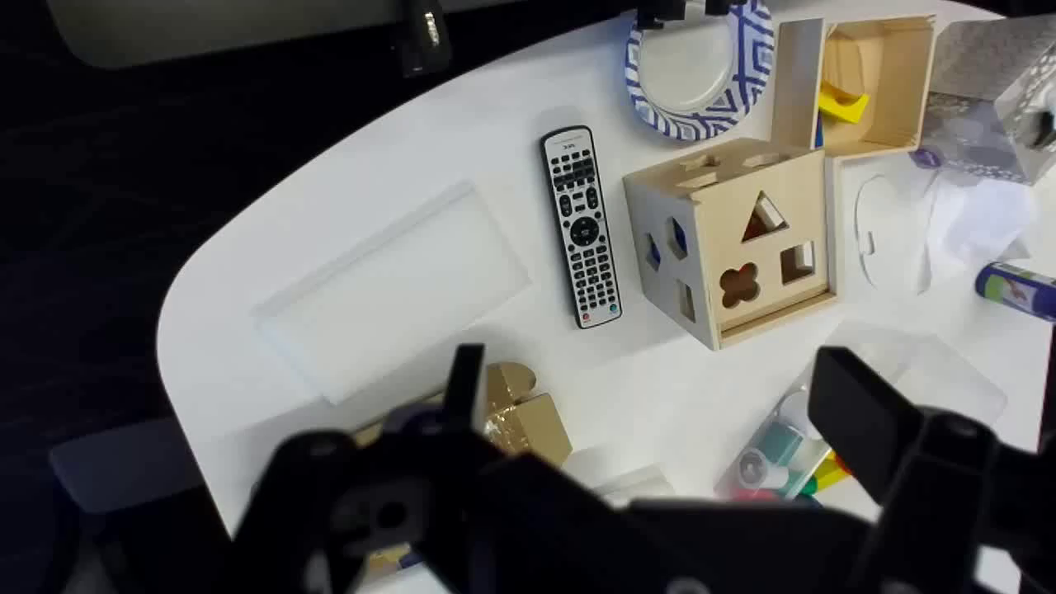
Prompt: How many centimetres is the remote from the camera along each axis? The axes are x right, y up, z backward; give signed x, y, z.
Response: [3.6, 13.0, -56.6]

